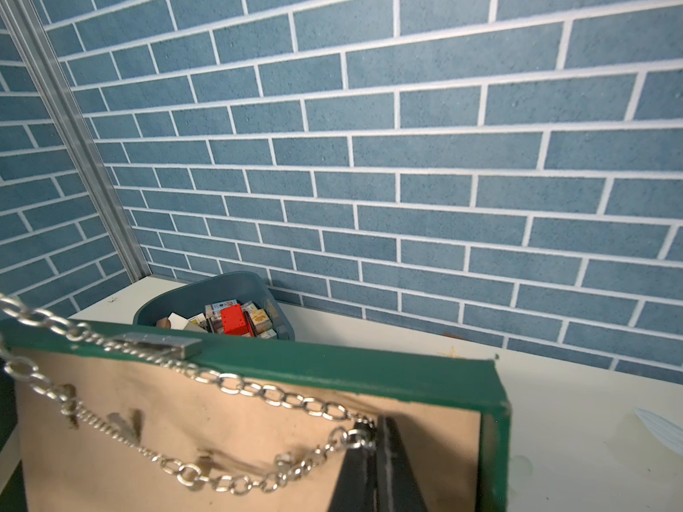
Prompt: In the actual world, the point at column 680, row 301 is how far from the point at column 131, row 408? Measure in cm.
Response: approx. 47.7 centimeters

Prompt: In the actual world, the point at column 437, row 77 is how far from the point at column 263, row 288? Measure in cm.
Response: approx. 35.6 centimeters

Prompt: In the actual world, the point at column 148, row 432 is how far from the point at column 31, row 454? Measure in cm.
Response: approx. 8.9 centimeters

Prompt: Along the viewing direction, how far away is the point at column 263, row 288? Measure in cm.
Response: approx. 46.4 centimeters

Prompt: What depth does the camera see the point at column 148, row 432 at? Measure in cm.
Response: approx. 13.9 centimeters

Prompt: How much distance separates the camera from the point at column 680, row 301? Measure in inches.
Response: approx. 10.7 inches

